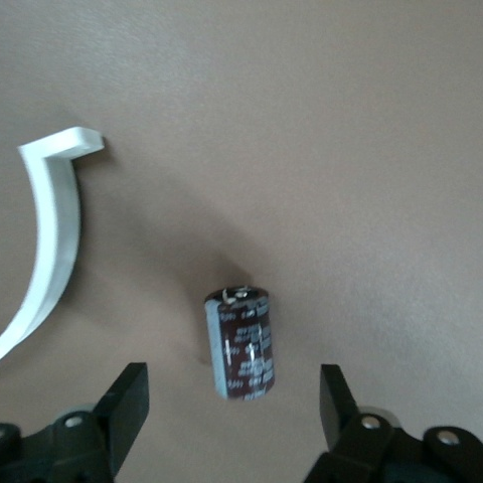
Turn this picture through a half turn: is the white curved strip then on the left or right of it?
right
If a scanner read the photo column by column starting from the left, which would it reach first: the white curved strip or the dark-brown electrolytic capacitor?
the white curved strip
